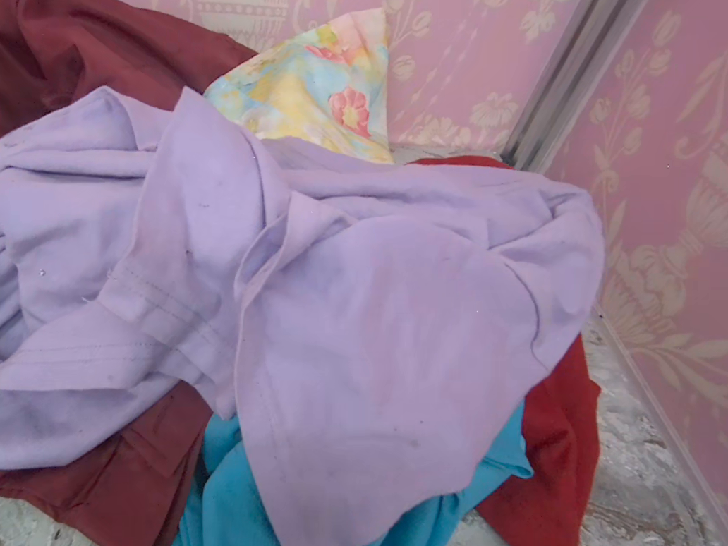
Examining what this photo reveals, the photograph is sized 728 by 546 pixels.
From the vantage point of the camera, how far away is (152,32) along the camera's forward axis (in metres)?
0.37

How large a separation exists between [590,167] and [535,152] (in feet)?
0.23

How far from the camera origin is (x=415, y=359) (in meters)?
0.22

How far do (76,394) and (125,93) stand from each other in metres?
0.22

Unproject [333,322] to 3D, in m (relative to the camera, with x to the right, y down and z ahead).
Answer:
(-0.014, 0.019, 0.194)

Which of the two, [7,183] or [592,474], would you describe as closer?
[7,183]

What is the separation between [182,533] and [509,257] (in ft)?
0.72

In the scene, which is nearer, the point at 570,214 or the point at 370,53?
the point at 570,214

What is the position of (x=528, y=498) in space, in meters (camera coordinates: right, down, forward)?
(0.089, 0.121, 0.287)

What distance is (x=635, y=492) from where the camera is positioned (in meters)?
0.33

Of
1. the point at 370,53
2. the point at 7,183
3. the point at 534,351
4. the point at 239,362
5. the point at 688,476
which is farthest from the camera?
the point at 370,53

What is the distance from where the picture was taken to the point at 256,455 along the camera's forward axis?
18.7 centimetres

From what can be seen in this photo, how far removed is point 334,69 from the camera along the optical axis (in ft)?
1.36

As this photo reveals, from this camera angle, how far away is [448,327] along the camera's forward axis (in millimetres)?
236

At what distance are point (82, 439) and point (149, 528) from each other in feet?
0.19

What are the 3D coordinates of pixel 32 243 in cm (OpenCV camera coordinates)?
(-16.1, -1.4, 20.6)

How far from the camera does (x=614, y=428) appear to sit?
358mm

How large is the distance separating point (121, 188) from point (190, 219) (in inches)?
1.54

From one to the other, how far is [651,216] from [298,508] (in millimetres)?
407

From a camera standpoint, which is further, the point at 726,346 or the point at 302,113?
the point at 726,346

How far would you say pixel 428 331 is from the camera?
0.747 ft

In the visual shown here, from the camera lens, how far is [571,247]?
1.019 feet

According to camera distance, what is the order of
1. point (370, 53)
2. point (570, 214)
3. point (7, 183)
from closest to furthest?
point (7, 183) → point (570, 214) → point (370, 53)
